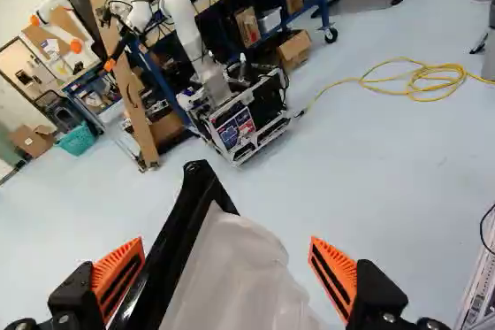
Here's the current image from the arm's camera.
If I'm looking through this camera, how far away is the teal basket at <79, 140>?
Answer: 10.9 ft
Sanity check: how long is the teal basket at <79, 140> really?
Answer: 1.6 ft
